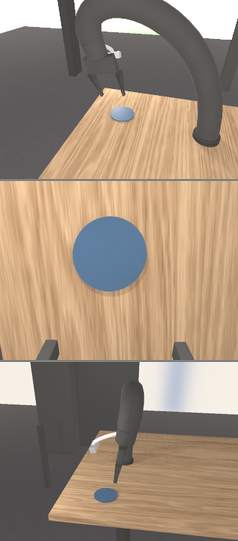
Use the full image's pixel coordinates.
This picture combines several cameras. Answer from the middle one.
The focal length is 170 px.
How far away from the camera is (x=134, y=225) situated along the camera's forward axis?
0.767ft

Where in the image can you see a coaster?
(109, 253)

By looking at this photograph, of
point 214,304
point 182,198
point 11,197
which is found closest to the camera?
point 11,197

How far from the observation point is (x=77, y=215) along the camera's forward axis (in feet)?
0.704

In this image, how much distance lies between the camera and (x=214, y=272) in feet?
0.913

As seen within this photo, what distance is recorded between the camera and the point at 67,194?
0.207 meters

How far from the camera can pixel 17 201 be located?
7.73 inches

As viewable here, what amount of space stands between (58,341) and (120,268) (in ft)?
0.433

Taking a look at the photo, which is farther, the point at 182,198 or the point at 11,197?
the point at 182,198

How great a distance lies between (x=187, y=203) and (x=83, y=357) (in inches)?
10.51

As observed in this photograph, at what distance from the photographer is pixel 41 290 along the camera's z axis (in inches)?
8.76

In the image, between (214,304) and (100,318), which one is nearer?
(100,318)

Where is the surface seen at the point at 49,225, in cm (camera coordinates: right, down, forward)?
(-8.5, -5.6, 20.9)

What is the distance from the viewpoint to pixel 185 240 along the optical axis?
25.6cm

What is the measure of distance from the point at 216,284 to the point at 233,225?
94 mm

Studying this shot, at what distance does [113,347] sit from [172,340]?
9.6 cm

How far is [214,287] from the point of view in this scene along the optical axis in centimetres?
28.4

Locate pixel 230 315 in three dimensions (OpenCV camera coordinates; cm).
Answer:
(19.1, 7.8, 30.3)
